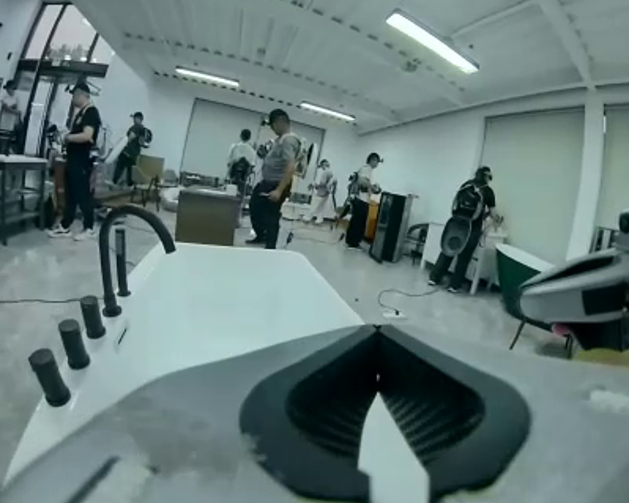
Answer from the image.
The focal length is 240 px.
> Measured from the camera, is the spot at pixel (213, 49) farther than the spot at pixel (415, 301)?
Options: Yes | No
Yes
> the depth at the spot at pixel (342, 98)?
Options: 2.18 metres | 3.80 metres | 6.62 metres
3.80 metres
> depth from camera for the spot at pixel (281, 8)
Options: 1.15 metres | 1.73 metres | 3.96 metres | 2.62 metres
1.73 metres
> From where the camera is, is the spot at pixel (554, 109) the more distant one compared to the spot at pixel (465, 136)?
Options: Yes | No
No
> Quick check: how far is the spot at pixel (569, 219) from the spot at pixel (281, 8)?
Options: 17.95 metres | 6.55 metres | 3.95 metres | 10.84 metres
3.95 metres
